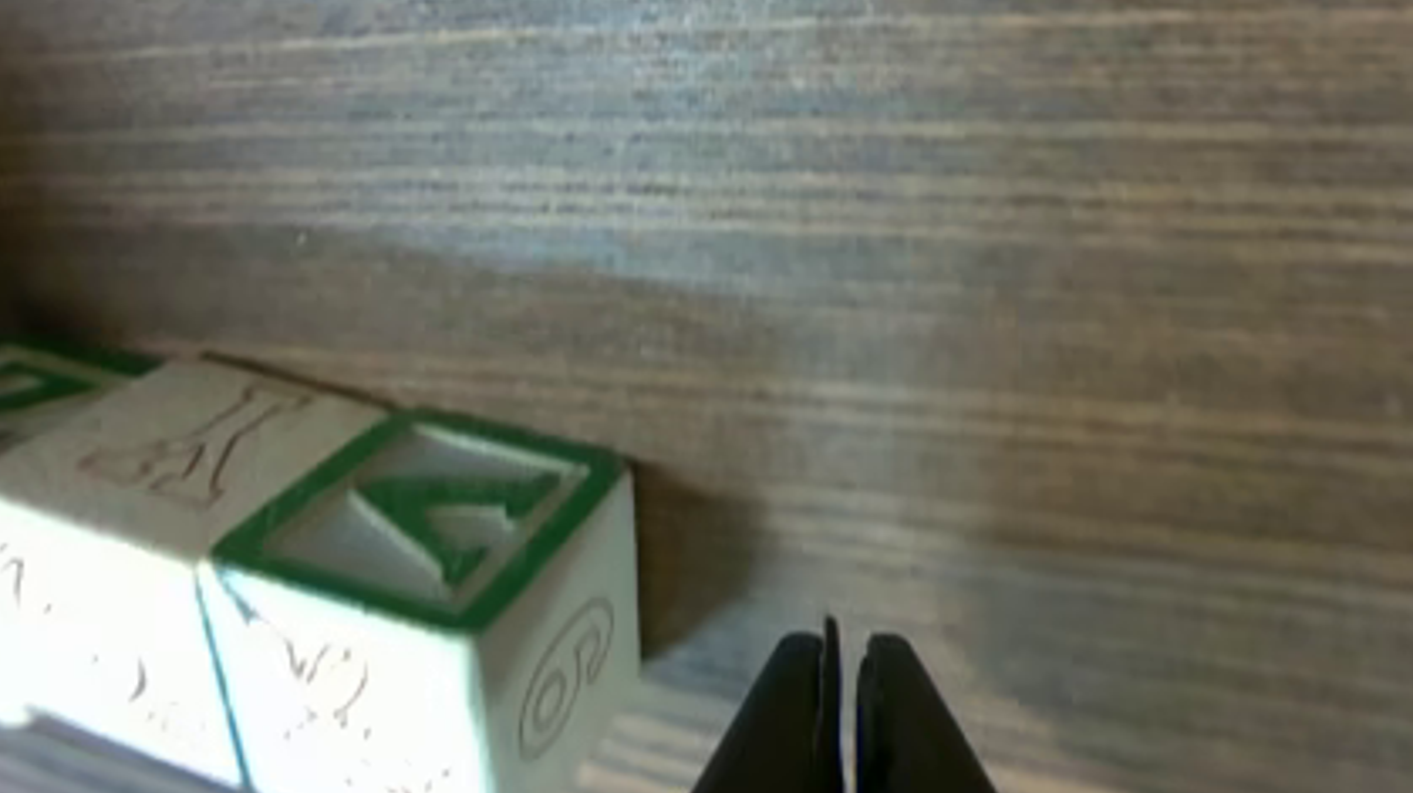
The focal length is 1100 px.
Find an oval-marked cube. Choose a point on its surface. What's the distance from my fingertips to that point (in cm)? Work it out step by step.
Where the fingertips would meet: pixel (844, 687), depth: about 9.5 cm
Oval-marked cube: pixel (426, 588), depth: about 9.6 cm
Ahead = object depth - fingertip depth = 9.6 - 9.5 = 0.1 cm
Right of the fingertips: about -3.7 cm
Down from the fingertips: about -0.8 cm
Total distance = sqrt(ahead^2 + right^2 + down^2) = sqrt(0.1^2 + (-3.7)^2 + (-0.8)^2) = 3.8 cm
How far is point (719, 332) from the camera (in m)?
0.11
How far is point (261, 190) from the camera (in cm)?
11.7
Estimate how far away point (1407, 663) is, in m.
0.10
